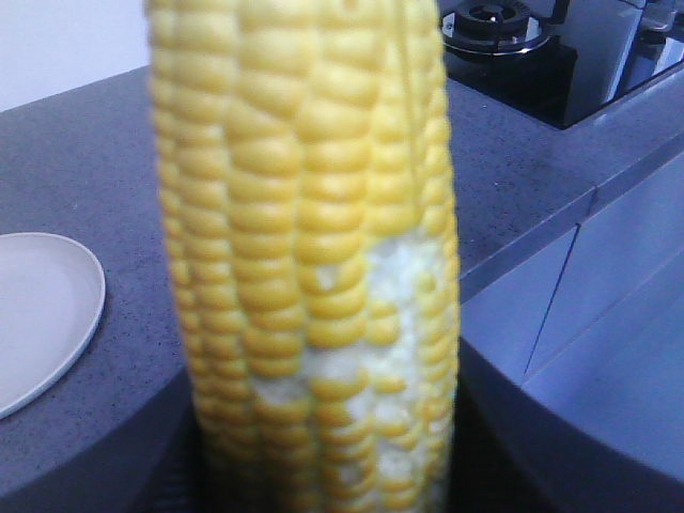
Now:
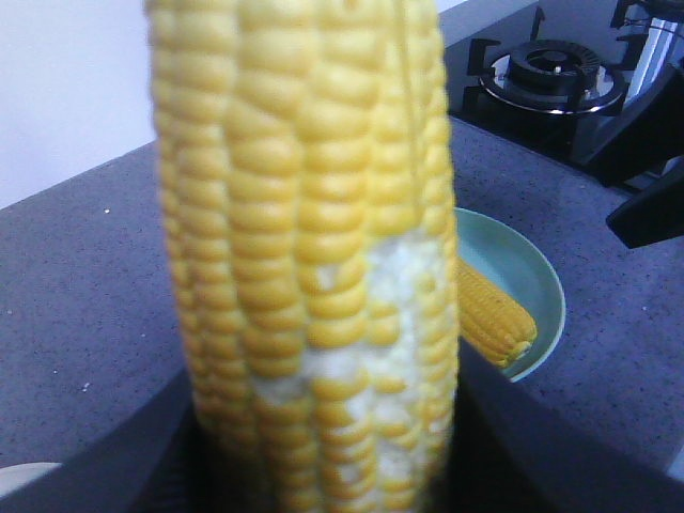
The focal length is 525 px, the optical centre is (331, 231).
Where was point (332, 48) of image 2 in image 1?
moved
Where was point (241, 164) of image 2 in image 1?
moved
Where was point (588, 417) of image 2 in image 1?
hidden
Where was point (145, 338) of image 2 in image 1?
[118, 176]
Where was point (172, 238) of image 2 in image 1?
on the gripper
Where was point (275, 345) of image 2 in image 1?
moved
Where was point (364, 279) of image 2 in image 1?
moved
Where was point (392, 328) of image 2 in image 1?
moved
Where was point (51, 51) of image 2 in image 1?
out of view
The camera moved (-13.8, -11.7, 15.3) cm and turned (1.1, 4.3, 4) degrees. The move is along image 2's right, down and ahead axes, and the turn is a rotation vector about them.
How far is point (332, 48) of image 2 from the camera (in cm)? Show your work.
Match in image 1: it moved, so can't triangulate
Depth by eye: about 6.4 cm
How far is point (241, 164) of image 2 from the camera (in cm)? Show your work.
Match in image 1: it moved, so can't triangulate
Depth by eye: about 7.1 cm
